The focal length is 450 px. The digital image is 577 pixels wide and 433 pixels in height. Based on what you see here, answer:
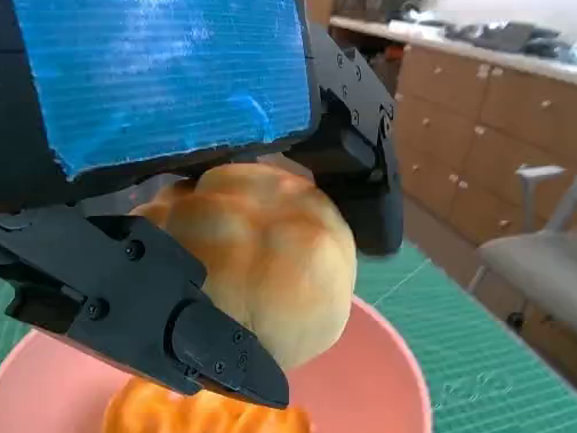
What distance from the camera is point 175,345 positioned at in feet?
0.287

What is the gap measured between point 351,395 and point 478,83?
2.038 m

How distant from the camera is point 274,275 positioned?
11.1 centimetres

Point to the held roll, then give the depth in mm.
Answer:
[272, 257], 113 mm

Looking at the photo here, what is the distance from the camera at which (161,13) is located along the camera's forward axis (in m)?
0.064

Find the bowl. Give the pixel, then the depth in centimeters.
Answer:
(386,389), 23.2 centimeters

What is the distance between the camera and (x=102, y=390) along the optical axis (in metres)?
0.251

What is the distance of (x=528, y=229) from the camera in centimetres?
134.7

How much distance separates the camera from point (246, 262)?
0.368 feet

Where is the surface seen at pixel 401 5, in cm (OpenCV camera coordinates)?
(75.0, -140.3, 291.6)

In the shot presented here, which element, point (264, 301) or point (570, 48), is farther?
point (570, 48)

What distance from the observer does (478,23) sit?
7.806 ft

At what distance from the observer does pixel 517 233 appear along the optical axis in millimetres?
1818

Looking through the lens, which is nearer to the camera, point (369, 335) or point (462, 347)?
point (369, 335)

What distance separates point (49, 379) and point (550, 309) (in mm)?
1137

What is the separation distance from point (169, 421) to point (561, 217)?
1.430m

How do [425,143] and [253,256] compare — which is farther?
[425,143]

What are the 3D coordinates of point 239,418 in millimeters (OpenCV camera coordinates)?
(-25, 103, 230)

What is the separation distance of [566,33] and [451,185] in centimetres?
83.7
